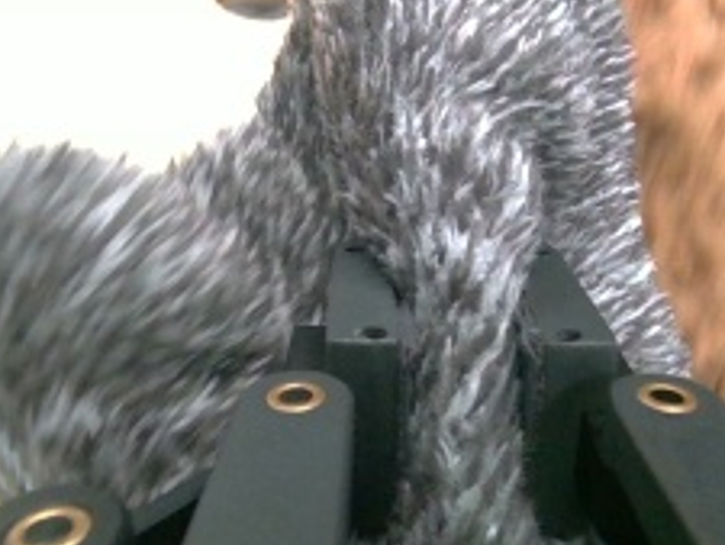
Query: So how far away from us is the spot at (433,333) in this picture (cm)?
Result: The camera is 8.7 centimeters from the spot at (433,333).
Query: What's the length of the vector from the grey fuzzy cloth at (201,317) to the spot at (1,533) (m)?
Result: It's about 0.040 meters.
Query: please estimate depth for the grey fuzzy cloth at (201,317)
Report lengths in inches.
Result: It's roughly 3.8 inches from the lens.
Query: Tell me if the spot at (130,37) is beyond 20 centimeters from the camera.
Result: Yep
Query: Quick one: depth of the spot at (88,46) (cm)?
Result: Roughly 35.7 centimeters from the viewpoint.
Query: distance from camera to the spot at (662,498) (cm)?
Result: Depth: 6.0 centimeters.
